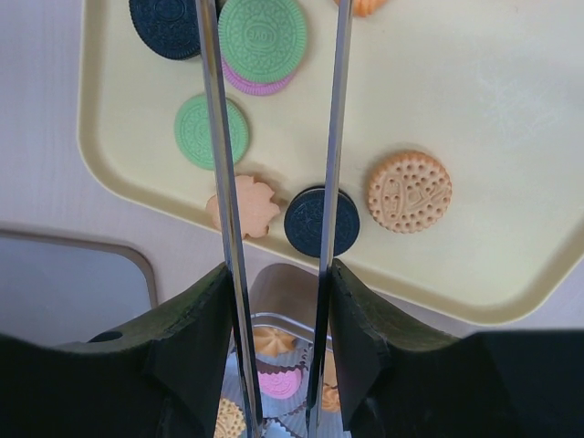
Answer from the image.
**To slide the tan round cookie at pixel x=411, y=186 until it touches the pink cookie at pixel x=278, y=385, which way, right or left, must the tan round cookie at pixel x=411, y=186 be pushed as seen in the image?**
Left.

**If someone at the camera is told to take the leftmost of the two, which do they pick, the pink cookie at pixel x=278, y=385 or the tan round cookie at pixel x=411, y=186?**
The pink cookie.

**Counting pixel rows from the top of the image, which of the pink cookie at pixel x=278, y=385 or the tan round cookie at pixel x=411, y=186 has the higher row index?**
The pink cookie.

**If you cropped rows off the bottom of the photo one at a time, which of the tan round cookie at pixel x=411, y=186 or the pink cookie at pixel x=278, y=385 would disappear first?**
The pink cookie.

